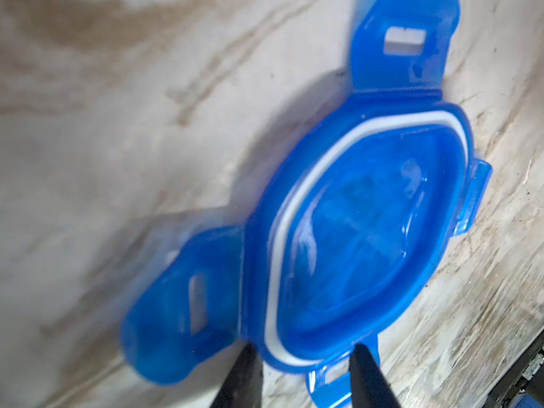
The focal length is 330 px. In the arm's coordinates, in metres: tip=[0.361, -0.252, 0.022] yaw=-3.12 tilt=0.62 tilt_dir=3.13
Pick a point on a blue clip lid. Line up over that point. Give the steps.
Blue clip lid: pixel (307, 278)
Where the gripper would land: (307, 361)
Gap right in the picture ≈ 0.003 m
Gap up in the picture ≈ 0.023 m
Picture right, in the arm's axes = (cos(yaw), sin(yaw)) = (cos(-3.12), sin(-3.12)) = (-1.000, -0.022)
Picture up, in the arm's axes = (-sin(yaw), cos(yaw)) = (0.022, -1.000)
Move = gap right × picture right + gap up × picture up = 0.003 × (-1.000, -0.022) + 0.023 × (0.022, -1.000) = (-0.002, -0.023) m
New position = tip + move = (0.361, -0.252) + (-0.002, -0.023) = (0.359, -0.275) m
Length of the move = √((-0.002)² + (-0.023)²) = 0.023 m
Already lined up (within 0.02 m)? 0.023 ≥ 0.02, so no
